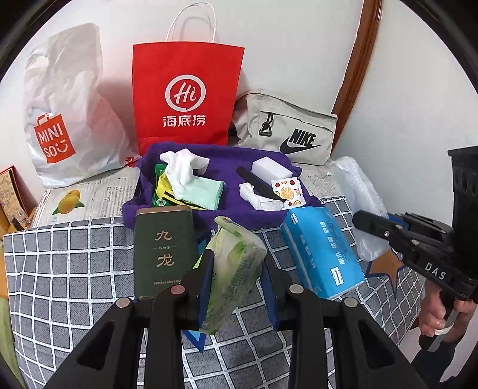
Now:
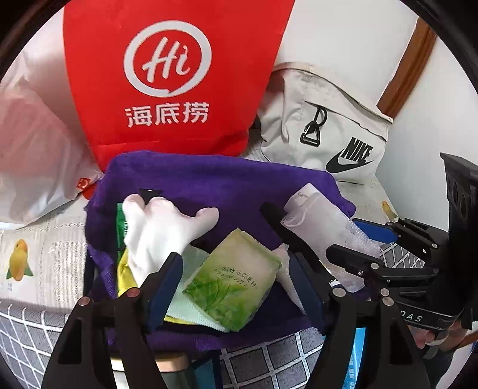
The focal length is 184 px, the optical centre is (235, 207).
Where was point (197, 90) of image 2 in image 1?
[199, 108]
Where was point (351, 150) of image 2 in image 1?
[296, 137]
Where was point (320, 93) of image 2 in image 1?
[268, 105]
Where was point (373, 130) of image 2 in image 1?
[316, 123]
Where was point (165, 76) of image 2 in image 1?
[184, 101]
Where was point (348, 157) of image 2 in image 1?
[295, 142]
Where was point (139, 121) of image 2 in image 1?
[169, 124]
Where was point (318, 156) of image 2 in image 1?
[272, 142]
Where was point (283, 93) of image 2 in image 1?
[246, 108]
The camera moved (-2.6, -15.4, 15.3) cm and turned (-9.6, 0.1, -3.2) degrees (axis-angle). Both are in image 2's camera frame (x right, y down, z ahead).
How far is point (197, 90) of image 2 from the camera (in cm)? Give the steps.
Same point in image 1: (199, 108)
Lens distortion: too large to triangulate
Estimated depth ≈ 16.3 cm
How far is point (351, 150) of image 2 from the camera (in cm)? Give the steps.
Same point in image 1: (296, 137)
Lens distortion: too large to triangulate
Estimated depth ≈ 26.2 cm
